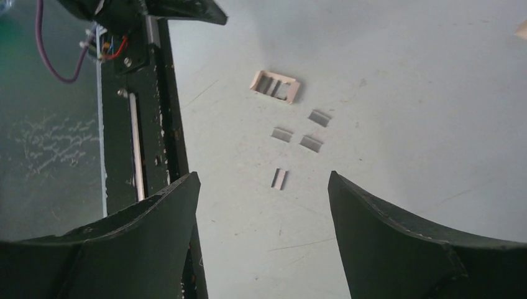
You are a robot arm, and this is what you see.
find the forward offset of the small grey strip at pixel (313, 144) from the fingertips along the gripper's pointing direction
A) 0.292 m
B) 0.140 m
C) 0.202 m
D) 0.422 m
B
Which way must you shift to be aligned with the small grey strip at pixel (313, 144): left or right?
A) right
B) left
A
